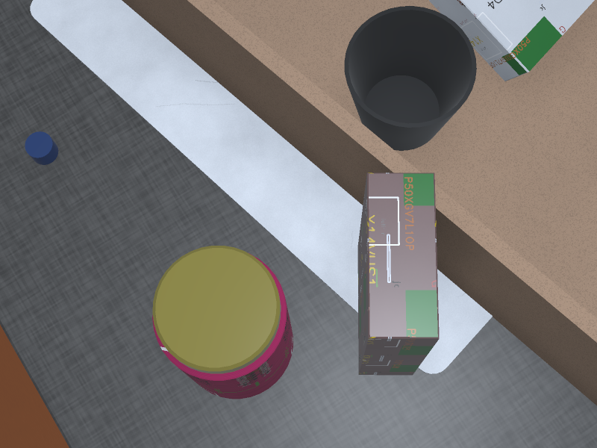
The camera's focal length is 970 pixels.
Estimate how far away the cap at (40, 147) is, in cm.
71.3
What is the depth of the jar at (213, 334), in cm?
57.2
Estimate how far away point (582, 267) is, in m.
0.710
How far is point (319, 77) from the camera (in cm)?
75.5
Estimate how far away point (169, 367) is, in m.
0.702
